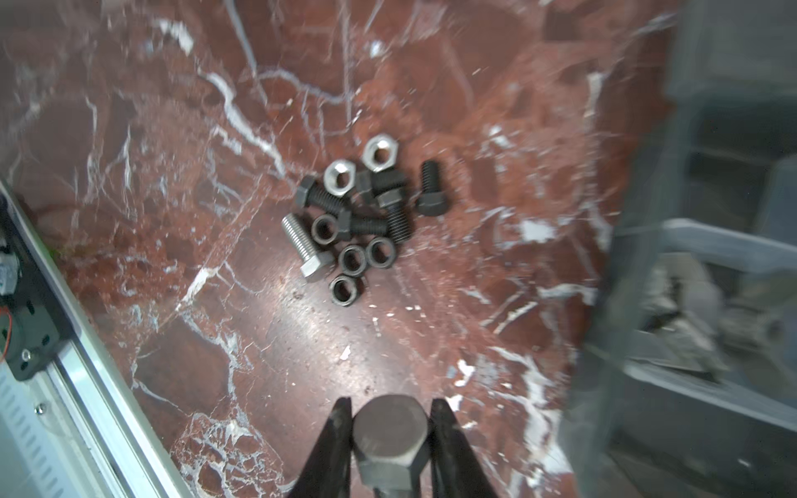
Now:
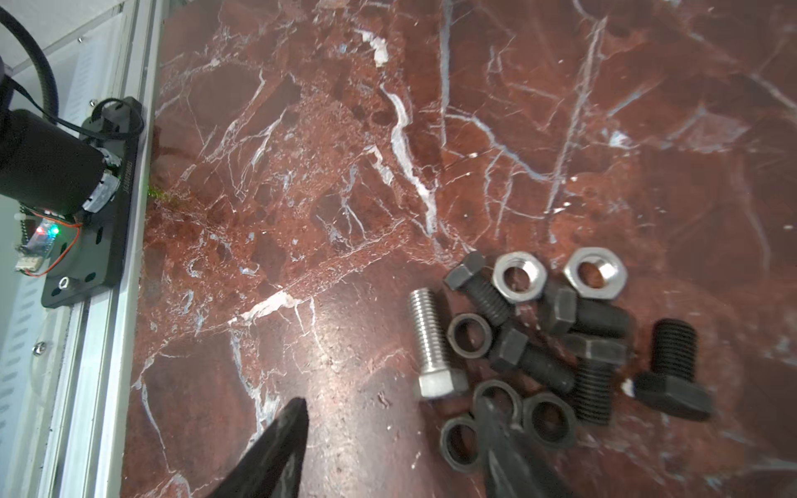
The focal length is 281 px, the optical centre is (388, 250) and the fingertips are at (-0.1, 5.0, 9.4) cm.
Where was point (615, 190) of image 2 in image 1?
[384, 88]
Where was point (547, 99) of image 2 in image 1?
[323, 33]
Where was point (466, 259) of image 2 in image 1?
[302, 183]
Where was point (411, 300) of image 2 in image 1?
[283, 227]
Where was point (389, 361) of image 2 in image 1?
[291, 272]
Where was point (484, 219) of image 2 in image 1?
[313, 148]
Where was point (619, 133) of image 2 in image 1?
[376, 42]
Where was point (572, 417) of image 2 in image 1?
[389, 244]
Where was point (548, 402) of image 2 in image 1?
[376, 242]
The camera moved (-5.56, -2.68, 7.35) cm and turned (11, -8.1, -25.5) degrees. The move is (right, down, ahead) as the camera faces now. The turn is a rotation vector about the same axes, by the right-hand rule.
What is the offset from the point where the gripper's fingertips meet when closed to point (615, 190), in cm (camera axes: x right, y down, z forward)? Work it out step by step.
Match in image 1: (384, 88)
Lens distortion: small
Corrected for the turn = (384, 88) rotated by (-11, 8.1, 25.5) degrees = (476, 170)
Shift in x = 476 - 615 = -139 px
Pixels from centre = 476 - 388 = 88 px
Depth = (focal length * move right - pixels from centre * move ahead) / shift = (281 * (-5.56) - 88 * 7.35) / (-139) = (-1562.36 - 646.8) / (-139) = -2209.16 / (-139) = 15.9 cm
Right of the camera ≈ 12.9 cm
Down from the camera ≈ -3.2 cm
From the fingertips = (right, down, depth) - fingertips = (12.9, -3.2, 15.9) - (-0.1, 5.0, 9.4) = (13.0, -8.2, 6.5) cm
If I closed now, would that point be between the fingertips? no
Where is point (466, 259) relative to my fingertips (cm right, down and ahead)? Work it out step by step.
Match in image 1: (302, 183)
Lens distortion: small
Corrected for the turn = (302, 183) rotated by (-11, 8.1, 25.5) degrees = (368, 218)
Shift in x = 368 - 466 = -98 px
Pixels from centre = 368 - 388 = -20 px
Depth = (focal length * move right - pixels from centre * move ahead) / shift = (281 * (-5.56) - (-20) * 7.35) / (-98) = (-1562.36 - (-147)) / (-98) = -1415.36 / (-98) = 14.4 cm
Right of the camera = (x - centre x) * depth / focal length = (466 - 388) * 14.4 / 281 = 4.0 cm
Down from the camera = (y - centre y) * depth / focal length = (259 - 250) * 14.4 / 281 = 0.5 cm
From the fingertips = (right, down, depth) - fingertips = (4.0, 0.5, 14.4) - (-0.1, 5.0, 9.4) = (4.1, -4.5, 5.0) cm
If I closed now, would that point be between the fingertips? no
